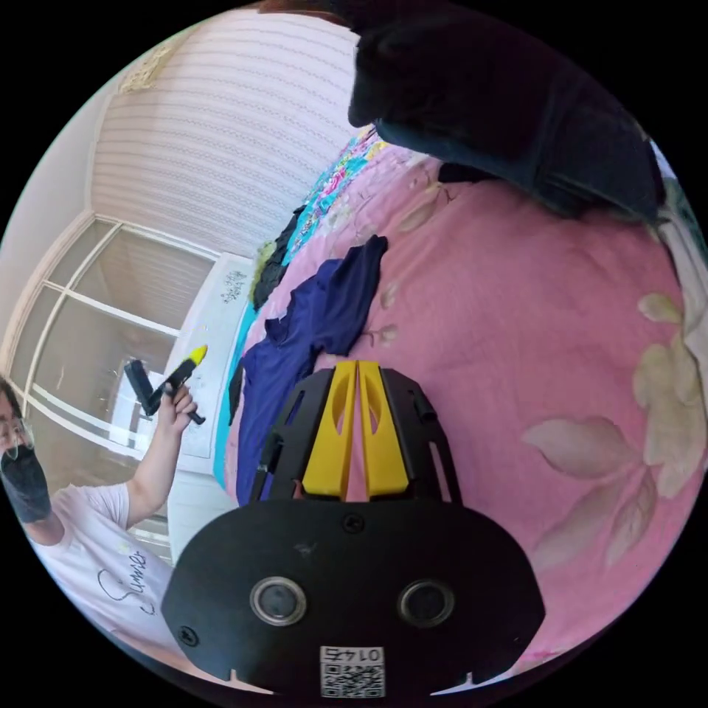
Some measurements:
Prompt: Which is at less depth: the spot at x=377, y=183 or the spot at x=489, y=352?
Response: spot at x=489, y=352

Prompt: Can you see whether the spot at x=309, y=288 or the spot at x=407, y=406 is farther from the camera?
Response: spot at x=309, y=288

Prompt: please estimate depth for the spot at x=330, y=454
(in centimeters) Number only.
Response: 6.9

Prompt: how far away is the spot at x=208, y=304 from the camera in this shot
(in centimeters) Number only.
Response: 145.0

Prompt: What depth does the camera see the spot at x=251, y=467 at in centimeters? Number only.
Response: 45.7

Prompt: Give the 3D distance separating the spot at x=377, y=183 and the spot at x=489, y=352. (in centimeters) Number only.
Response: 39.9

